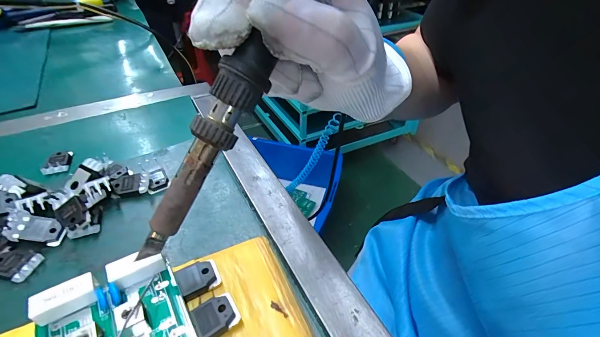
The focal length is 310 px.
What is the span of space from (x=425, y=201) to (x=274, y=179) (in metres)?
0.205

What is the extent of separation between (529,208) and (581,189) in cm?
2.1

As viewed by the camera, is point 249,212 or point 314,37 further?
point 249,212

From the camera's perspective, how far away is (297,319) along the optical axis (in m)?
0.138

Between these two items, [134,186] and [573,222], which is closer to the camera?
[573,222]

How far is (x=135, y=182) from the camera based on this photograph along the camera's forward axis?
0.706ft

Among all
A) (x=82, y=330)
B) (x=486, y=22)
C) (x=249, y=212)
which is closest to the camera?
(x=82, y=330)

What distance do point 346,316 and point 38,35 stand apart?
1.931 ft

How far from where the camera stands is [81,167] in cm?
22.0

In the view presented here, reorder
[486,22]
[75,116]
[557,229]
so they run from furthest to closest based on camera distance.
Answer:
[75,116]
[486,22]
[557,229]

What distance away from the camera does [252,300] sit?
144mm

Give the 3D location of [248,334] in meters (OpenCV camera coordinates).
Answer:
(-0.022, 0.071, 0.132)

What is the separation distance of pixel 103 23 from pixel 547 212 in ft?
1.995

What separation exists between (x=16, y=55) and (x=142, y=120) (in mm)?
281

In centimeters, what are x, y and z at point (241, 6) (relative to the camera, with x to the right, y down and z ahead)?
(-2.2, -6.0, 11.5)

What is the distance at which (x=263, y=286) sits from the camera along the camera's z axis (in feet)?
0.489

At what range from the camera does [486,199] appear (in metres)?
0.301

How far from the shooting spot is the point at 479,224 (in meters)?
0.174

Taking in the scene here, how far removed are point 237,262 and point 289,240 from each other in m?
0.035

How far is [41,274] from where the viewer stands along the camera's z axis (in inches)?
6.73

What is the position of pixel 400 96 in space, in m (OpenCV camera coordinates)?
(0.063, -0.045, 0.196)

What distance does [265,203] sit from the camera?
0.673 feet

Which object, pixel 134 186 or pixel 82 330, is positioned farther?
pixel 134 186
